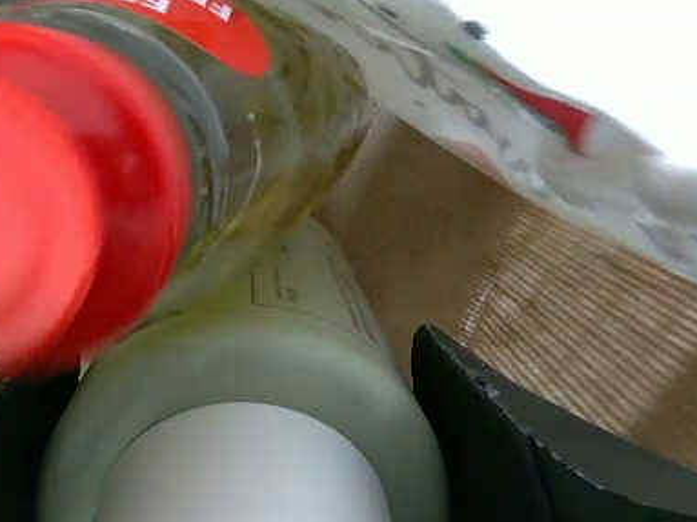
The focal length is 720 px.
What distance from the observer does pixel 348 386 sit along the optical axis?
0.104 meters

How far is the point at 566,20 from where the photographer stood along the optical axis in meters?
0.250

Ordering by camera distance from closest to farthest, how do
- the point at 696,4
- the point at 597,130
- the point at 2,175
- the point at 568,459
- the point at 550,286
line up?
the point at 2,175
the point at 568,459
the point at 597,130
the point at 550,286
the point at 696,4

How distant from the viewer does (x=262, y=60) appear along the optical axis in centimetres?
9.8

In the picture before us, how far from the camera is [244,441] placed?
9.0 centimetres

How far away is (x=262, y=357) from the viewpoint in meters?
0.100

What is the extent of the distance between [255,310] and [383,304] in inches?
6.13

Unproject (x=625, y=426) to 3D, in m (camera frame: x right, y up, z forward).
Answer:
(0.050, -0.030, 0.138)

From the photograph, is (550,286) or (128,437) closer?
(128,437)

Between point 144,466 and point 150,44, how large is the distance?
0.052m

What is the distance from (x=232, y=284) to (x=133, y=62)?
5.5 centimetres

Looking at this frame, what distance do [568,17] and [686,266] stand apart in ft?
0.510

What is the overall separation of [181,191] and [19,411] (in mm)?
63

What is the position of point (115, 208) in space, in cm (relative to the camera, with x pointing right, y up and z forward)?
(-1.6, 0.4, 4.9)

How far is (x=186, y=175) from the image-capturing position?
6.1 centimetres

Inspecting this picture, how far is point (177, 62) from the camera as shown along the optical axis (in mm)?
72

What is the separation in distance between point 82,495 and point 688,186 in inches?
3.54

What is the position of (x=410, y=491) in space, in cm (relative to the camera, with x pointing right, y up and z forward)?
(0.9, -3.4, 10.8)

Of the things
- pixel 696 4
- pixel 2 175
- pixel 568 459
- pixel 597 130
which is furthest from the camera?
pixel 696 4

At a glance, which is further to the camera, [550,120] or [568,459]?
[550,120]

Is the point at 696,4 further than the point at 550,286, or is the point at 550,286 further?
the point at 696,4

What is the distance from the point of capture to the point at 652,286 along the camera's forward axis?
156 millimetres

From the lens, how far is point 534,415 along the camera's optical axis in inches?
3.94
